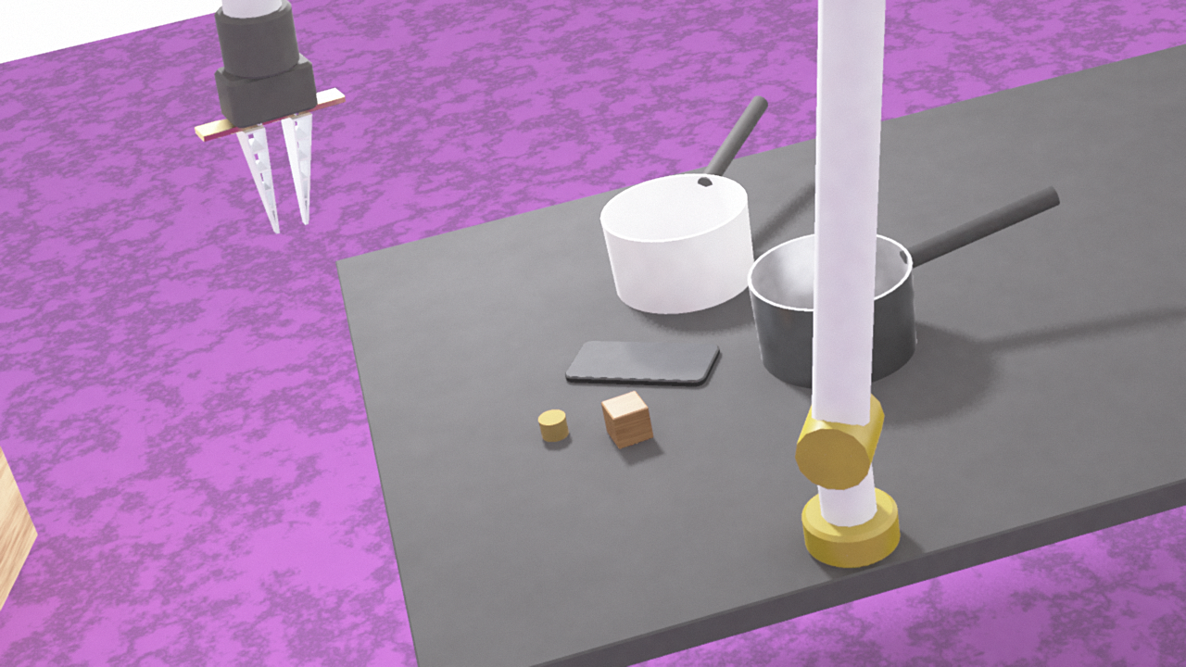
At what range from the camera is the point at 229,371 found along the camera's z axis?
3.632 m

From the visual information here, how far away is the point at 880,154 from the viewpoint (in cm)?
217.4

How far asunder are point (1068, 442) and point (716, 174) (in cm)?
59.9

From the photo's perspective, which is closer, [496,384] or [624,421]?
[624,421]

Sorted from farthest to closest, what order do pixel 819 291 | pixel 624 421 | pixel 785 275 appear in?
pixel 785 275
pixel 624 421
pixel 819 291

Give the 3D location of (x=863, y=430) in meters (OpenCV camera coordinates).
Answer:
(0.227, 0.081, 1.401)

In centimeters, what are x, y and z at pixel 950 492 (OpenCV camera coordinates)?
(32.7, 14.5, 152.5)

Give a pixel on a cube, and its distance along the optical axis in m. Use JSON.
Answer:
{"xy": [627, 420], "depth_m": 1.668}

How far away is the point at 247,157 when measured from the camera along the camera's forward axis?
1.455m

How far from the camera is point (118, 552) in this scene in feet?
10.156

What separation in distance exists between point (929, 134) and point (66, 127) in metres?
3.686

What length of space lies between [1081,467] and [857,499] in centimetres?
23.6

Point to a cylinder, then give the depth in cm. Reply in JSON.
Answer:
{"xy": [553, 425], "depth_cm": 170.4}

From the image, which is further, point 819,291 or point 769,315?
point 769,315

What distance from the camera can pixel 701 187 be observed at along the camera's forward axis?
199.3 centimetres

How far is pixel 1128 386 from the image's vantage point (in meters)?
1.621

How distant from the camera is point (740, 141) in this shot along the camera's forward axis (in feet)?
6.675

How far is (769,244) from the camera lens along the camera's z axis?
6.594 ft

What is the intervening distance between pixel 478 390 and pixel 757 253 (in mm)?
395
